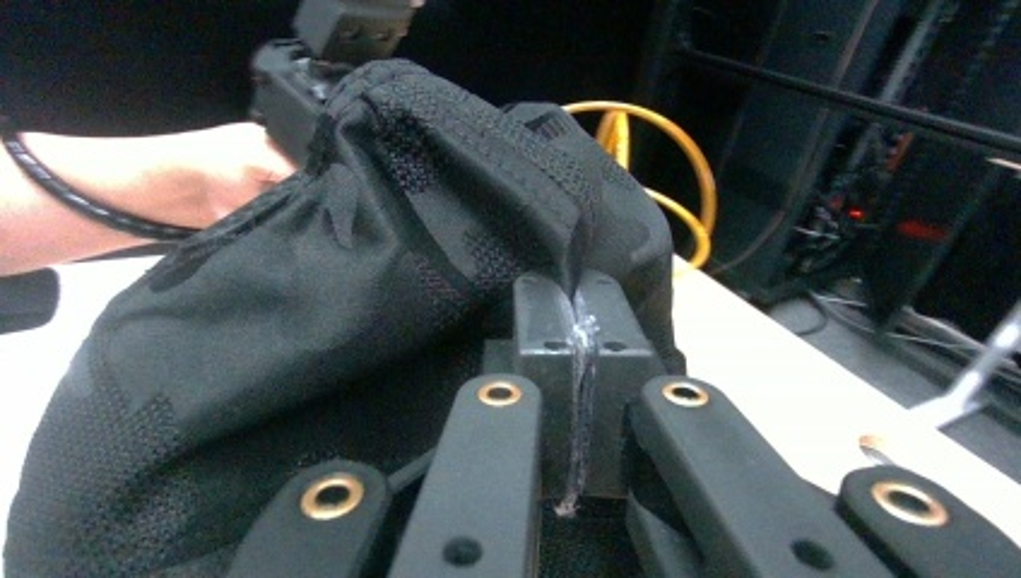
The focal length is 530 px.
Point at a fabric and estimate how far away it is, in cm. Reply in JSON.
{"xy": [278, 357], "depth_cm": 9.7}
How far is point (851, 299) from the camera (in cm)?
201.0
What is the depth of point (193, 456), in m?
0.095
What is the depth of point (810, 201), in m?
1.698
